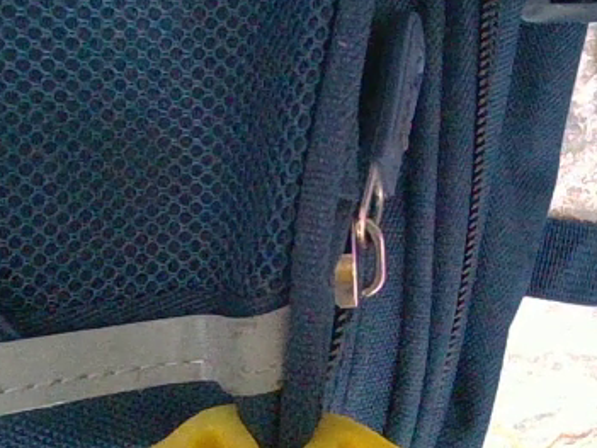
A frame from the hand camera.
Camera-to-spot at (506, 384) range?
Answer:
~8.3 inches.
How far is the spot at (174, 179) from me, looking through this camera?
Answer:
~3.7 inches.
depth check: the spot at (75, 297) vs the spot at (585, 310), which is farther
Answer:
The spot at (585, 310).
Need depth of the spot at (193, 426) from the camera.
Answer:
~3.4 inches.
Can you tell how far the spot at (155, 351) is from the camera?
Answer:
~3.9 inches.
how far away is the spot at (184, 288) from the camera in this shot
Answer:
~3.9 inches.
